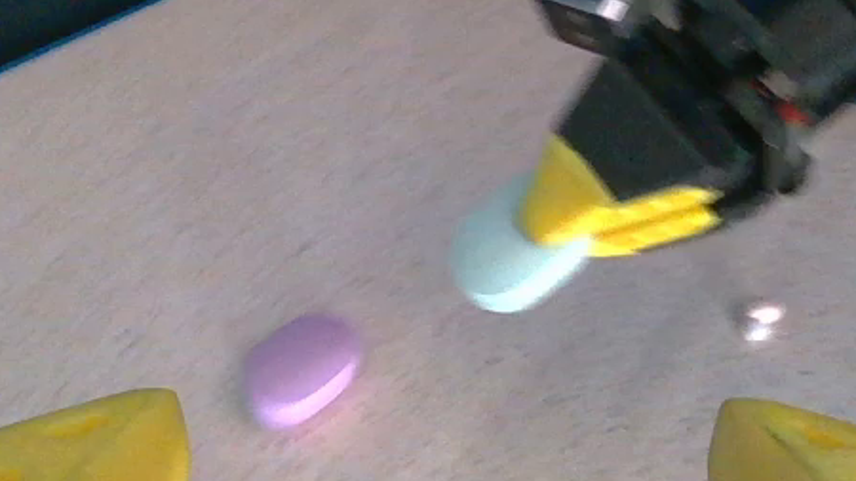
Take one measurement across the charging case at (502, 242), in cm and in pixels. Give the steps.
Physical size ≈ 4.2 cm
Endpoints: (476, 209), (546, 297)
Size in pixels = √((546 − 476)² + (297 − 209)²) = 112 px
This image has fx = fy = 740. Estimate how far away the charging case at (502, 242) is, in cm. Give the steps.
Distance from the camera = focal length × physical size / size in pixels = 740 × 4.2 / 112 = 27.8 cm
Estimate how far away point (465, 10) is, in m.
0.650
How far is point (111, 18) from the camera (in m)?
0.618
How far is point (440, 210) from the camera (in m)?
0.467
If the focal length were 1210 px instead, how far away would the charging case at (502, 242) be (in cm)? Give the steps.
Distance from the camera = focal length × physical size / size in pixels = 1210 × 4.2 / 112 = 45.4 cm
